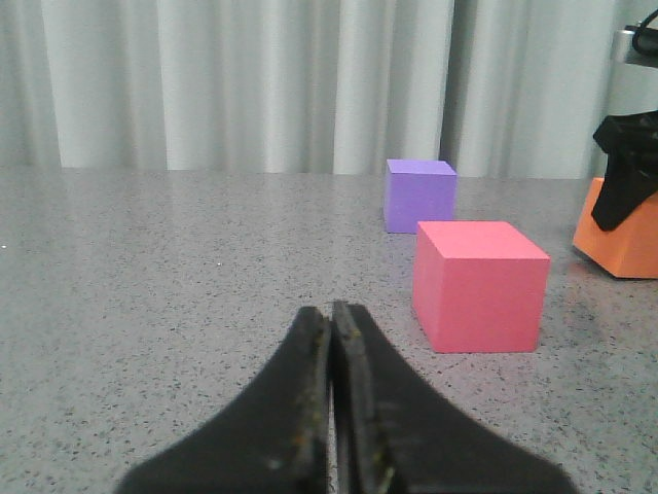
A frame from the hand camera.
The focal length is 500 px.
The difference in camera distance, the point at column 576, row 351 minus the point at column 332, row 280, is -8.2 centimetres.
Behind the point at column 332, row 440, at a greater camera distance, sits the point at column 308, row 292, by 14.2 centimetres.
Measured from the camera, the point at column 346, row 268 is 40.5 centimetres away.
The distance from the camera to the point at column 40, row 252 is 41.9 centimetres.
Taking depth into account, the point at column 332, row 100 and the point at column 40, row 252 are 41.8 centimetres apart.
